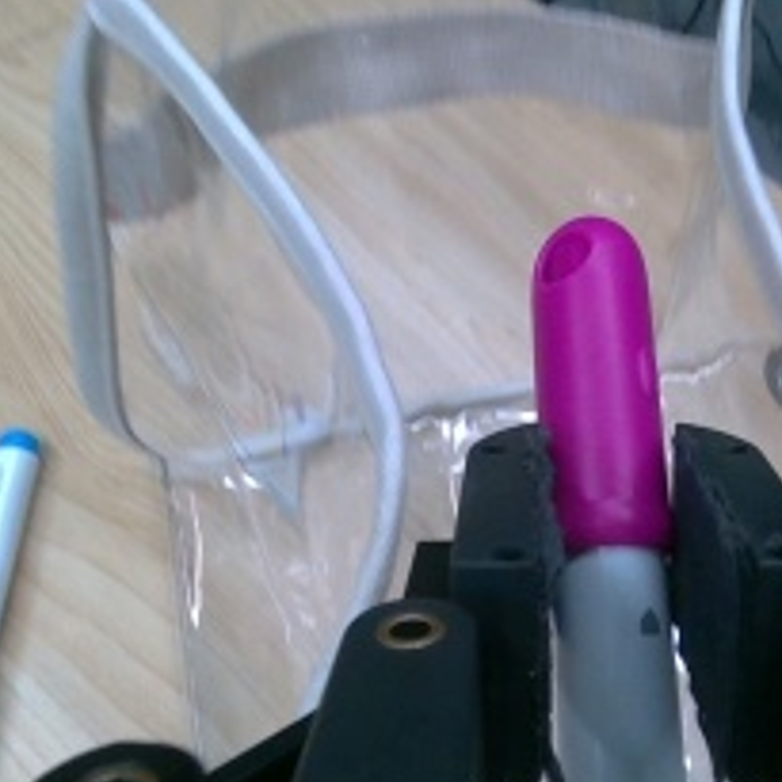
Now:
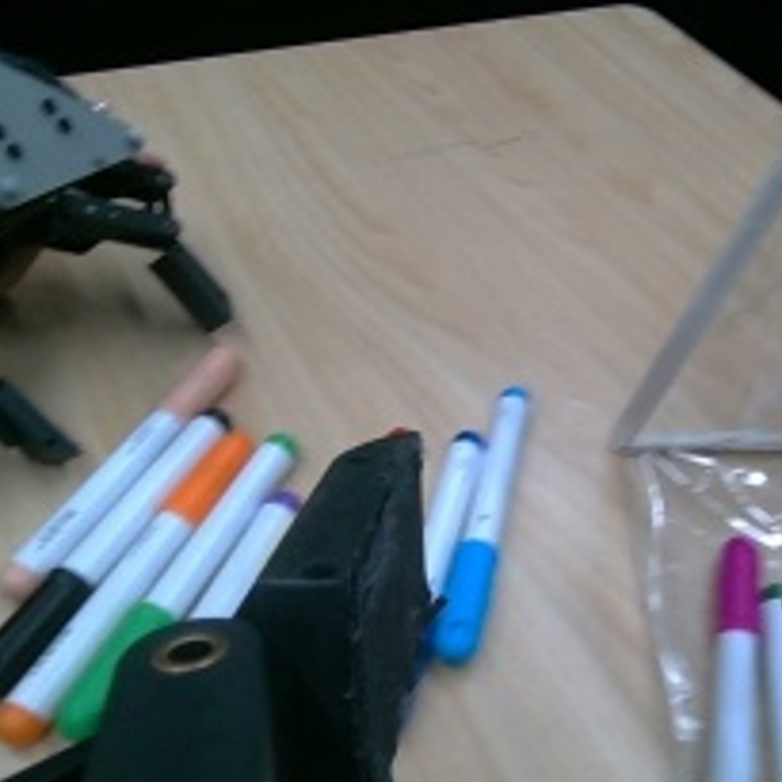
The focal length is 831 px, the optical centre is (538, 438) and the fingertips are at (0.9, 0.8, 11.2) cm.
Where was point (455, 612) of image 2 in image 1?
out of view
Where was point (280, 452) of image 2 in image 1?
out of view
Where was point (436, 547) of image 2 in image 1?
out of view
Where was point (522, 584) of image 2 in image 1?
[31, 697]
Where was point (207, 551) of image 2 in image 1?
out of view
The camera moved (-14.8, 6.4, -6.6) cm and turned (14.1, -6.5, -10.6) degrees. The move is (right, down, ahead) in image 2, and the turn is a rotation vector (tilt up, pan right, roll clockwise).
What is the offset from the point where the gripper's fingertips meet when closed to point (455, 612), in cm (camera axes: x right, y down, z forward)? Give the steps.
Same point in image 1: out of view, so can't triangulate
Estimated depth ≈ 29.8 cm
Right of the camera = (x - centre x) · depth / focal length = (455 - 538) · 29.8 / 831 = -3.0 cm
Down from the camera = (y - centre y) · depth / focal length = (612 - 438) · 29.8 / 831 = 6.2 cm
From the fingertips = (right, down, depth) - fingertips = (-3.0, 6.2, 29.8) - (0.9, 0.8, 11.2) = (-3.9, 5.4, 18.6) cm
Would the fingertips close on that exact spot? no
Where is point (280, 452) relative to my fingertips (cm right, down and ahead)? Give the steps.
Same point in image 1: out of view, so can't triangulate
Estimated depth ≈ 33.4 cm
Right of the camera = (x - centre x) · depth / focal length = (280 - 538) · 33.4 / 831 = -10.4 cm
Down from the camera = (y - centre y) · depth / focal length = (452 - 438) · 33.4 / 831 = 0.6 cm
From the fingertips = (right, down, depth) - fingertips = (-10.4, 0.6, 33.4) - (0.9, 0.8, 11.2) = (-11.3, -0.2, 22.2) cm
Would the fingertips close on that exact spot? no
